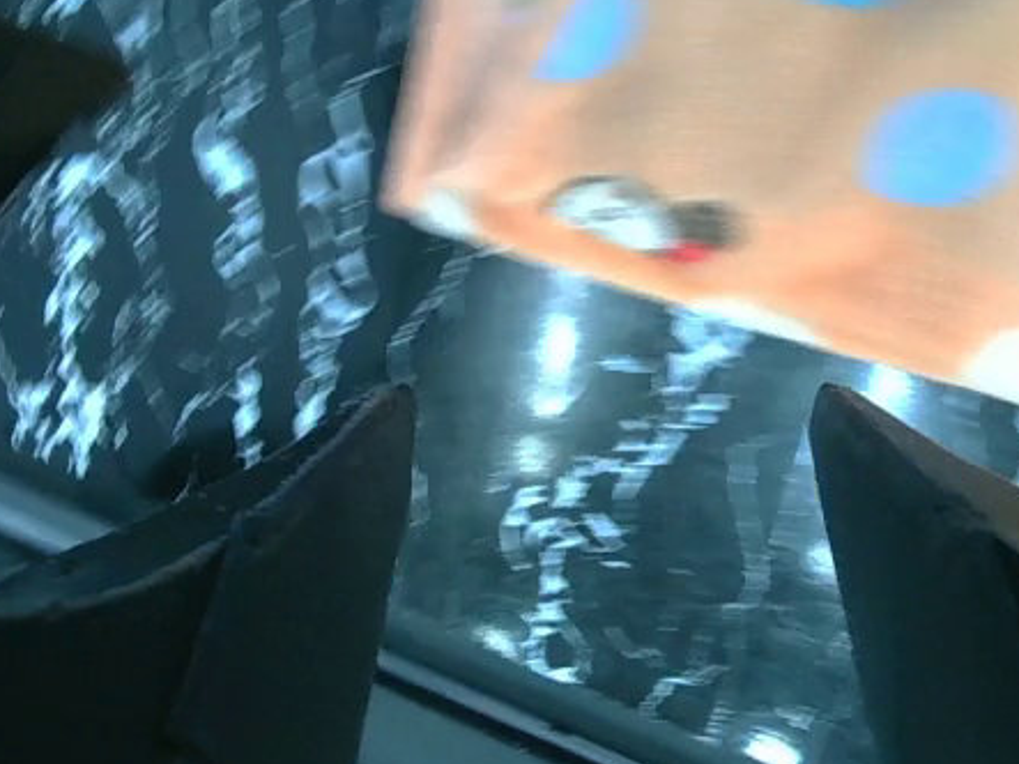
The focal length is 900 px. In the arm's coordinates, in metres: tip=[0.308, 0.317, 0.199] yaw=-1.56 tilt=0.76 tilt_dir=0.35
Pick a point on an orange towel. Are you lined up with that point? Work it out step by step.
Orange towel: pixel (820, 132)
Where the gripper would land if lowered straight down: (769, 265)
Offset right in the image ≈ 0.016 m
Offset up in the image ≈ 0.045 m
Image right, in the arm's axes = (cos(yaw), sin(yaw)) = (cos(-1.56), sin(-1.56)) = (0.011, -1.000)
Image up, in the arm's axes = (-sin(yaw), cos(yaw)) = (1.000, 0.011)
Move = offset right * image right + offset up * image up = 0.016 * (0.011, -1.000) + 0.045 * (1.000, 0.011) = (0.045, -0.016) m
Goal = tip + move = (0.308, 0.317) + (0.045, -0.016) = (0.353, 0.301) m
Length of the move = sqrt(0.045^2 + (-0.016)^2) = 0.048 m
Lined up (within 0.02 m)? 0.048 >= 0.02, so no
